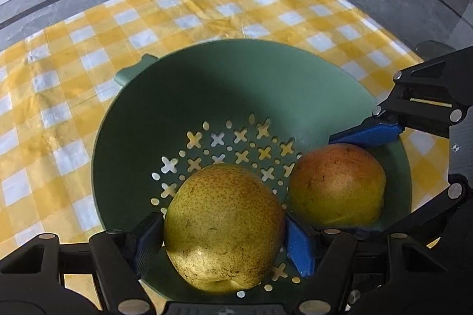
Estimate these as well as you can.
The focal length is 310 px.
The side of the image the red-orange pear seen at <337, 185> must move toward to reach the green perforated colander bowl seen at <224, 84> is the left.
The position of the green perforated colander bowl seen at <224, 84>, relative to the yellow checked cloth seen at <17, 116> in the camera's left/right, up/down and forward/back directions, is 22.1 cm to the right, 2.0 cm up and 2.3 cm back.
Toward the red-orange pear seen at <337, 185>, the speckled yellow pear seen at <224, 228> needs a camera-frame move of 6.5 cm to the right, 1.1 cm up and 4.7 cm forward.
